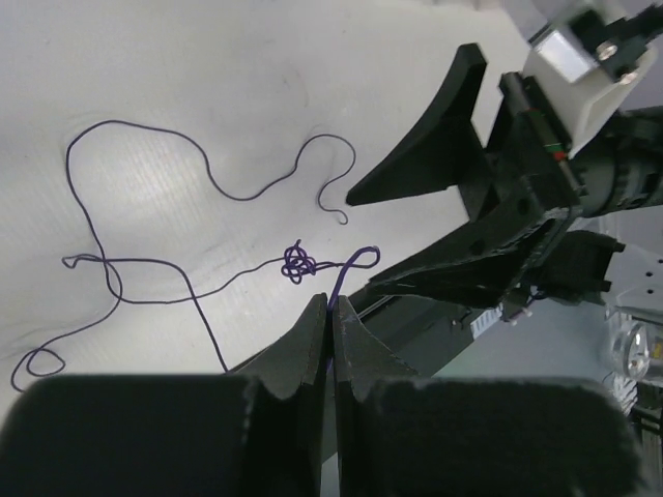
### Order the spot at pixel (507, 263) and the spot at pixel (506, 24) by distance to the camera: which is closest?
spot at pixel (507, 263)

### Given 0.1 metres, is the spot at pixel (247, 121) nearer the camera than that?
no

### If I'm looking through this camera, how far away is the spot at pixel (269, 112), in m? Digits only.
0.377

### How far is it from the spot at pixel (64, 46) over to the spot at pixel (247, 121), in m? Digits only.
0.142

### Let me check the distance from the spot at pixel (535, 256) to the spot at pixel (506, 24). I need it in m. Digits only.
0.461

